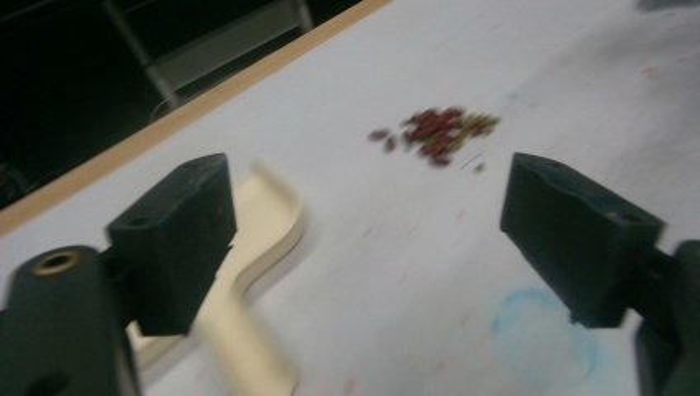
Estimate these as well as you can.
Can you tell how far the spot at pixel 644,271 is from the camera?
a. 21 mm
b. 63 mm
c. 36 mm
b
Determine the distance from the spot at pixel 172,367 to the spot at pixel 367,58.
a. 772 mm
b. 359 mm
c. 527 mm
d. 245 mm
b
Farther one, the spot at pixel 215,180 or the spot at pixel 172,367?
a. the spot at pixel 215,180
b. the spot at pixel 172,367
b
